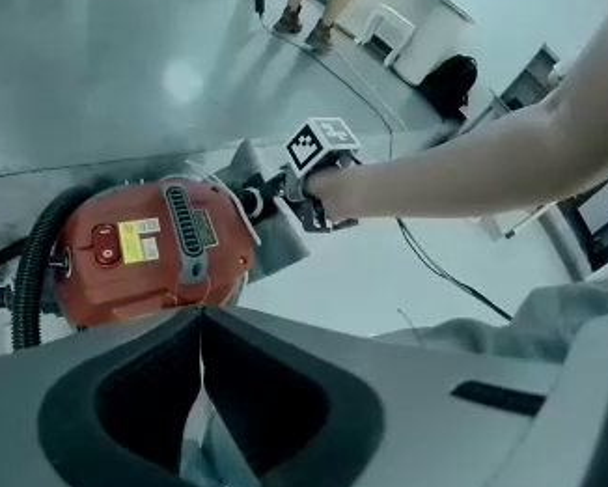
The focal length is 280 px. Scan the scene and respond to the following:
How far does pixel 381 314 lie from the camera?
1220mm

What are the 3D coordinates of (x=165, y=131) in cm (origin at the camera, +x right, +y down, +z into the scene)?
(-32.7, -27.1, 58.9)

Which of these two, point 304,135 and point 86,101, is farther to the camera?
point 86,101

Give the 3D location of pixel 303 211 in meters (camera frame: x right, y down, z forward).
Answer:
(0.000, -0.047, 0.439)

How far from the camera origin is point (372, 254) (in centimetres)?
133.8

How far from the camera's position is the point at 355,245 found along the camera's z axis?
129.0 centimetres

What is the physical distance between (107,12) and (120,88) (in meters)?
0.553

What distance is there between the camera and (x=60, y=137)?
412mm

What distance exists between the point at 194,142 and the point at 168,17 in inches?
31.55

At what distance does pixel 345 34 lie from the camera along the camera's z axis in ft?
7.291

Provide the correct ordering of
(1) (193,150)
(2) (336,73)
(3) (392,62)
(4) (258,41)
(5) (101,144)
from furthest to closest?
(3) (392,62), (2) (336,73), (4) (258,41), (1) (193,150), (5) (101,144)

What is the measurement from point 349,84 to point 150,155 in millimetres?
1265

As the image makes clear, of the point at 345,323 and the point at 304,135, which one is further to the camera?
the point at 345,323

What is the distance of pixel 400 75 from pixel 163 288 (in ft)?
8.716

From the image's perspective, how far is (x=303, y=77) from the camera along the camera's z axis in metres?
1.171

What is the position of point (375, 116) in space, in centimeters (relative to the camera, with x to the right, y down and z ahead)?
(38.7, -60.4, 137.9)

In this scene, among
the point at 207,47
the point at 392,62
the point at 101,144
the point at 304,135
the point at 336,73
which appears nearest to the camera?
the point at 304,135

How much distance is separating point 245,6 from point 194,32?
777mm

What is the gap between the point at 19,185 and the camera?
0.358 metres

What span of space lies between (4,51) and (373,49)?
290.3cm

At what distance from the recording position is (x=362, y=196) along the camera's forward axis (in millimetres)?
390

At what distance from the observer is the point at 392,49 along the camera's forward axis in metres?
2.483
